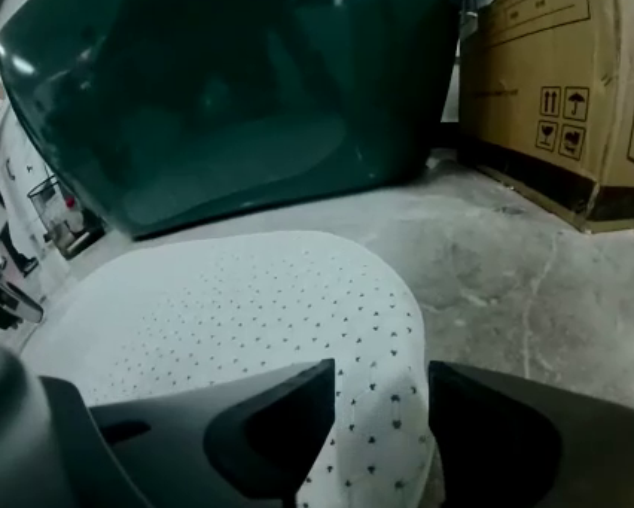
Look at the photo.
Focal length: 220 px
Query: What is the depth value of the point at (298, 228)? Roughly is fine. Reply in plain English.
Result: From the viewpoint of this photo, the point at (298, 228) is 34 cm away.
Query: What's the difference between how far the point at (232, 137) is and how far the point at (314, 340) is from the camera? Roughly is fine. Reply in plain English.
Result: Seen from the camera, the point at (232, 137) lies further off than the point at (314, 340) by about 18 cm.
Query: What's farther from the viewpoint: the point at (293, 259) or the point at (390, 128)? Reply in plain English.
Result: In this photo, of the point at (293, 259) and the point at (390, 128), the more distant one is the point at (390, 128).
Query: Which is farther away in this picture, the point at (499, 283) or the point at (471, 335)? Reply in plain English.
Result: For the point at (499, 283) versus the point at (471, 335), the deeper object is the point at (499, 283).
